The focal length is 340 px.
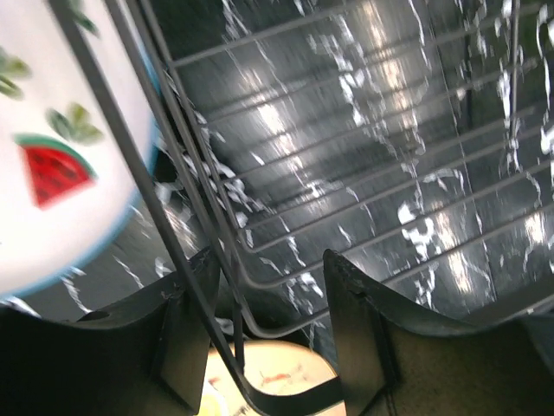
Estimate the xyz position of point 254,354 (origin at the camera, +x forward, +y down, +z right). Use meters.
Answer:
(0.237, 0.101, -0.016)

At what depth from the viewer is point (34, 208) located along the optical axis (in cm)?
17.2

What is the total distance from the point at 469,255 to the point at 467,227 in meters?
0.030

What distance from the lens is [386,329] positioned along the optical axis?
6.8 cm

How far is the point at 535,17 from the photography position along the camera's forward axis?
219mm

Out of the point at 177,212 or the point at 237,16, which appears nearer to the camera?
the point at 237,16

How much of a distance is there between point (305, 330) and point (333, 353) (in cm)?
4.1

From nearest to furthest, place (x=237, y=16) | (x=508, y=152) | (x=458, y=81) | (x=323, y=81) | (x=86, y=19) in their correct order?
(x=86, y=19) → (x=237, y=16) → (x=323, y=81) → (x=458, y=81) → (x=508, y=152)

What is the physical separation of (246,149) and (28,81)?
0.108 metres

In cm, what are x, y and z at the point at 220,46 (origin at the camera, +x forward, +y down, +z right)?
(17.4, -8.5, -3.0)

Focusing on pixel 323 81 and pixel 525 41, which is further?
pixel 525 41

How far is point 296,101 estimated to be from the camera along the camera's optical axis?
0.646 ft

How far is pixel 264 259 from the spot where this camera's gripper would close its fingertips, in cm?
8.3

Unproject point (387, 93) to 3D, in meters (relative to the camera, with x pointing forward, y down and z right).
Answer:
(0.210, -0.074, 0.068)

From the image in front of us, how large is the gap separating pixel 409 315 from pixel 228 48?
0.158m

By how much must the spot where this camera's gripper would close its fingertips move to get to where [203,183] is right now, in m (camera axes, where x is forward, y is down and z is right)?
(0.050, -0.036, -0.042)

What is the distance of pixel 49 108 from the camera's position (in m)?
0.157

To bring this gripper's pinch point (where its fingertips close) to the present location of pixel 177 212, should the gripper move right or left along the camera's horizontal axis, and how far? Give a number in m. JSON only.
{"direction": "left", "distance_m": 0.058}

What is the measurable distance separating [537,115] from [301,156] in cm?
18.8

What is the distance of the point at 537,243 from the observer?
306 mm

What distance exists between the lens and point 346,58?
195 mm

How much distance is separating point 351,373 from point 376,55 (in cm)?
17.7

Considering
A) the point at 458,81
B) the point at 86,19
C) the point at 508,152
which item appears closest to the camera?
the point at 86,19

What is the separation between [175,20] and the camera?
165 millimetres

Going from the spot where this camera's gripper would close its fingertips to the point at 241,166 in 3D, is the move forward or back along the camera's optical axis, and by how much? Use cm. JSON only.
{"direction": "forward", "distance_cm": 5.3}

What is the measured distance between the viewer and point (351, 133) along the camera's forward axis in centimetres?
21.4

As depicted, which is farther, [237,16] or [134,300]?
[237,16]
